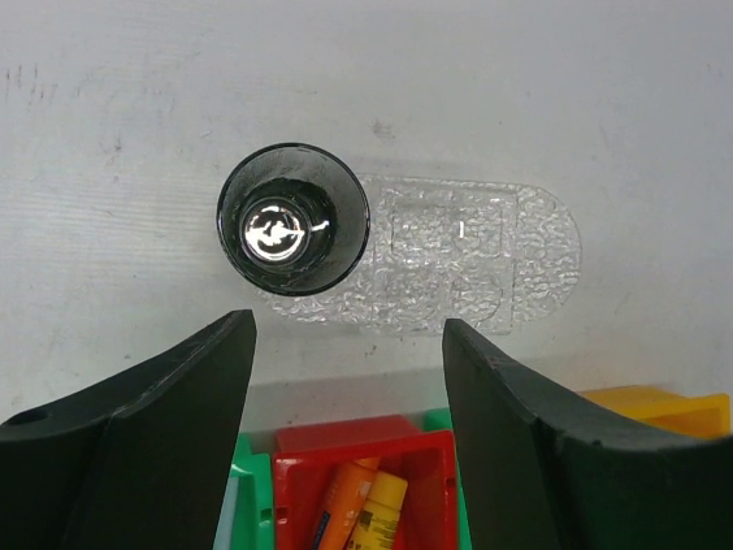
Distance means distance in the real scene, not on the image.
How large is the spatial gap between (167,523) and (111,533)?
19 mm

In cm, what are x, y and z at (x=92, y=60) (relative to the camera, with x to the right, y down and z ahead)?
(-18.7, -14.7, 34.3)

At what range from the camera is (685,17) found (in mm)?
492

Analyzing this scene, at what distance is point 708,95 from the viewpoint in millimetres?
502

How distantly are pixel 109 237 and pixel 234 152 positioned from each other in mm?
105

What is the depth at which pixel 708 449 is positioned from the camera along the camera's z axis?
39 millimetres

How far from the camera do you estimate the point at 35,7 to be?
1.092 feet

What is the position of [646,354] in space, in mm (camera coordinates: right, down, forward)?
(265, 75, 483)

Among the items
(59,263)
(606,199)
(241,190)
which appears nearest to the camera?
(241,190)

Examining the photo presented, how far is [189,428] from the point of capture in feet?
0.322

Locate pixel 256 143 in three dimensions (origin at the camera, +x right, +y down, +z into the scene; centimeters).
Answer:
(-8.1, -9.7, 37.6)

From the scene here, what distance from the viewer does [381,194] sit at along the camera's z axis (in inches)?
15.90

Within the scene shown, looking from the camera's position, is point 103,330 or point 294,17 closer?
point 103,330

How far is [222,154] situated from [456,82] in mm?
201

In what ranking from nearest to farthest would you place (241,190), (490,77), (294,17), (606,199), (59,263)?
1. (241,190)
2. (59,263)
3. (294,17)
4. (490,77)
5. (606,199)

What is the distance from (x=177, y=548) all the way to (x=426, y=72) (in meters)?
0.396

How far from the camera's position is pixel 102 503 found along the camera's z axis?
0.219 feet

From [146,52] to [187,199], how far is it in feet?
0.349

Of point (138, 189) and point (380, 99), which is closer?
point (138, 189)

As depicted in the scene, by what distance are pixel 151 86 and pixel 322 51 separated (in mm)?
129

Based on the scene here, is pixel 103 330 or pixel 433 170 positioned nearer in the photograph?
pixel 103 330

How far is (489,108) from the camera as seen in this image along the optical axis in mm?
432

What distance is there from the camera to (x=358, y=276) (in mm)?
399
